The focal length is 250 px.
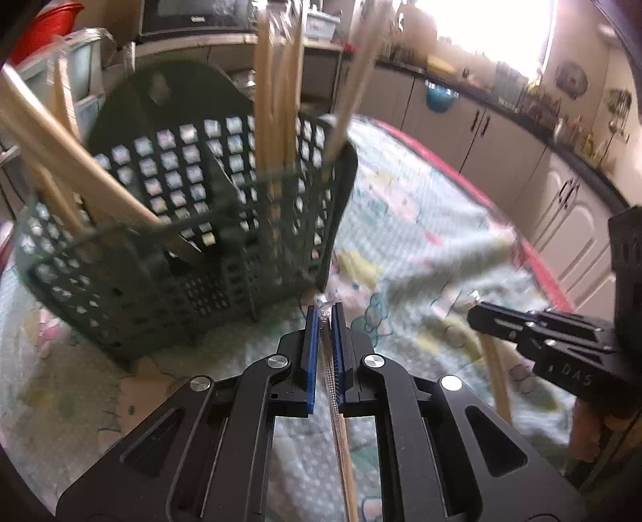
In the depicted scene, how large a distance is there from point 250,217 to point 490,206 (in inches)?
15.52

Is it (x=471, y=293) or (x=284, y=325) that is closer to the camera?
(x=284, y=325)

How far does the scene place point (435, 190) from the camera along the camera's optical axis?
0.346 metres

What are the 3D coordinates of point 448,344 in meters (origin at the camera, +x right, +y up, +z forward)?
(0.106, -0.073, 0.175)

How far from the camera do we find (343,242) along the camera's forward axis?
23.4 centimetres

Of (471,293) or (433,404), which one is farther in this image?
(471,293)

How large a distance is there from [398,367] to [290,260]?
0.093 meters

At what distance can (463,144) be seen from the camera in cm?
109.0

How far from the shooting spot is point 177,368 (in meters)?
0.133

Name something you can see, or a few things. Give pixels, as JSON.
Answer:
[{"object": "blown-out window", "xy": [498, 36]}]

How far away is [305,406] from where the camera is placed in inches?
2.58

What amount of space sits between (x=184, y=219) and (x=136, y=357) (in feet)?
0.375

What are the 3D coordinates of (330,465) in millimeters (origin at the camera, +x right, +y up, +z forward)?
(6, -125, 108)

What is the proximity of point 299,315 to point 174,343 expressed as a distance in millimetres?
92

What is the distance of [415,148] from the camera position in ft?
1.503

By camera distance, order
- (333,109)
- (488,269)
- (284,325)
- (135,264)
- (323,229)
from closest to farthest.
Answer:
(135,264) < (323,229) < (284,325) < (488,269) < (333,109)

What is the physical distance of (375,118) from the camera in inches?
49.36

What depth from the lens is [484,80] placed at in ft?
3.560
